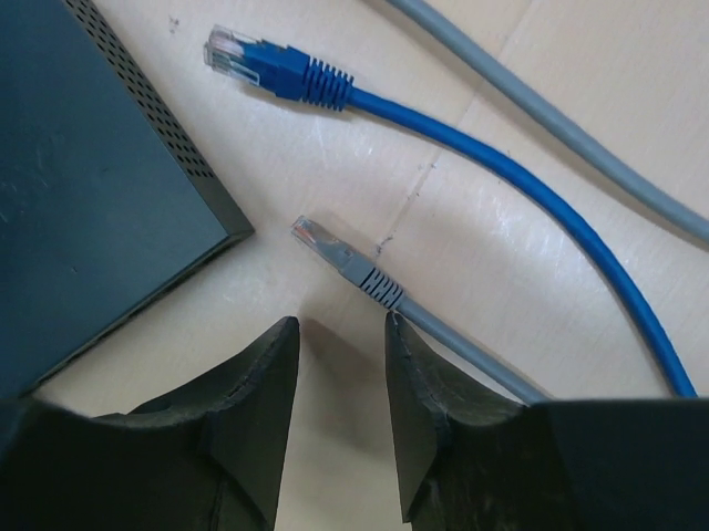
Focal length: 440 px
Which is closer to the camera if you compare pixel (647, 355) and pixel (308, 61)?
Pixel (308, 61)
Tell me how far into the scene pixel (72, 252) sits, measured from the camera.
~13.5cm
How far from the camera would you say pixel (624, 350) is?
~15.2cm
